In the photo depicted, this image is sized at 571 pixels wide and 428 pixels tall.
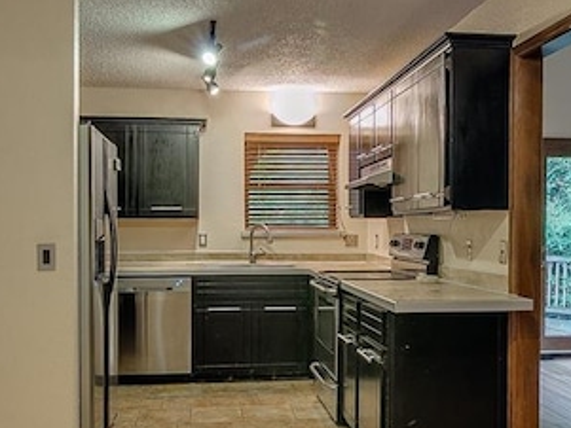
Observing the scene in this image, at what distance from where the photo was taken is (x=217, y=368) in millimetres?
6177

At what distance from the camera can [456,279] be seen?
4572mm

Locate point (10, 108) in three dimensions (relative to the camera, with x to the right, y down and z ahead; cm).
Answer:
(-120, -46, 370)

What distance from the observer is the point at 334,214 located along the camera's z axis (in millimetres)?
7100

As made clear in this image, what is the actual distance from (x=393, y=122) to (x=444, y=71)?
1069mm

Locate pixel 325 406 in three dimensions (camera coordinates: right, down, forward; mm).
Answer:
(259, 1250, 5179)

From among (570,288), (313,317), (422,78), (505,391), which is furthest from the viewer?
(570,288)

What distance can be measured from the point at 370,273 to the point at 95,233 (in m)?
2.10

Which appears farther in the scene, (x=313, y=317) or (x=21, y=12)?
(x=313, y=317)

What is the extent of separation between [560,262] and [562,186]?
722 millimetres

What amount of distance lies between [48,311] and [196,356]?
2.59 metres

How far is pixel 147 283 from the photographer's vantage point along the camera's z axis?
6.09m

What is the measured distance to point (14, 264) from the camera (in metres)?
3.68

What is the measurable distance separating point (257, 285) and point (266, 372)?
68 centimetres

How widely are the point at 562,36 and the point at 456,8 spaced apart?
1.02 metres

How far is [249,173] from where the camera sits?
705 cm

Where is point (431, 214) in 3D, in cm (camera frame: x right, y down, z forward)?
(82, 1, 451)

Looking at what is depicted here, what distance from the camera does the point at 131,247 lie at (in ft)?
22.7

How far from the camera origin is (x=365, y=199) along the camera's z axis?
607cm

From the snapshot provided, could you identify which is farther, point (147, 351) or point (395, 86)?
point (147, 351)

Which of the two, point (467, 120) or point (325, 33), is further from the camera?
point (325, 33)

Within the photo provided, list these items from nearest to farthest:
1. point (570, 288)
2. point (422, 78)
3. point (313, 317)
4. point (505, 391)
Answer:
point (505, 391)
point (422, 78)
point (313, 317)
point (570, 288)

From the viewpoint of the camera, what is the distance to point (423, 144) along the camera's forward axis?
423 cm
